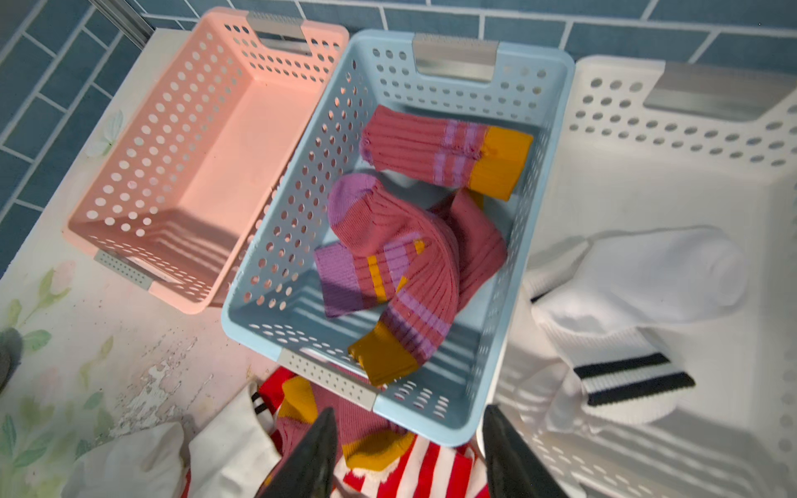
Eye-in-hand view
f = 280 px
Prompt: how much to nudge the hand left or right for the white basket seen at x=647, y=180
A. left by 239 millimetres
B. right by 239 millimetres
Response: B. right by 239 millimetres

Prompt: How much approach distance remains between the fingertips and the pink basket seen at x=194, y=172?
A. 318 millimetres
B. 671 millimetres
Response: A. 318 millimetres

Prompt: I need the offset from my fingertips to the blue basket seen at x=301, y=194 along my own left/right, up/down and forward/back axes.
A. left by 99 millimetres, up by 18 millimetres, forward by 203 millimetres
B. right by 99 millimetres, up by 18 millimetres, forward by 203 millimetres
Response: A. left by 99 millimetres, up by 18 millimetres, forward by 203 millimetres

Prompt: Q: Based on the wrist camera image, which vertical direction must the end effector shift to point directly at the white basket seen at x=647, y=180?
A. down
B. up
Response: B. up

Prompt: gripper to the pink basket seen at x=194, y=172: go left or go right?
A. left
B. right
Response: A. left

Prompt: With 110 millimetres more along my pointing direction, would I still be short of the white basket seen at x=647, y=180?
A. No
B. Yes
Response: B. Yes

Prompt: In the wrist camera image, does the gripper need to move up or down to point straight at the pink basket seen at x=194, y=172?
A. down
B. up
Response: B. up

